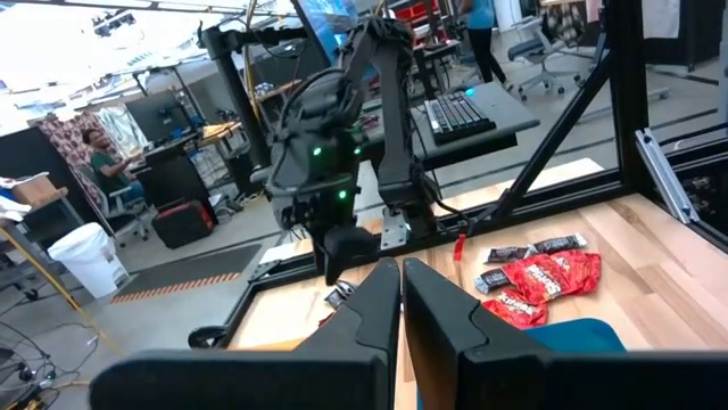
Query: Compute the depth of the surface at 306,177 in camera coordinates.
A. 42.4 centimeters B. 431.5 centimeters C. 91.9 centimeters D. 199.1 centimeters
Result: A
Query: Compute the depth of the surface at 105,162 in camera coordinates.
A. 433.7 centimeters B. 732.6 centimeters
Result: A
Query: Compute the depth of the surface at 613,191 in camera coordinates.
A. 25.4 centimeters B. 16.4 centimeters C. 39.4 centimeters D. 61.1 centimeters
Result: D
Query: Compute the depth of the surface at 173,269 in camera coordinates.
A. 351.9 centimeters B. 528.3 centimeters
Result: A
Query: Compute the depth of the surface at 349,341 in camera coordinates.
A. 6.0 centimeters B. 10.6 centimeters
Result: A
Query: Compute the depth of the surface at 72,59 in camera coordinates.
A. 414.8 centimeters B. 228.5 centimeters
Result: A
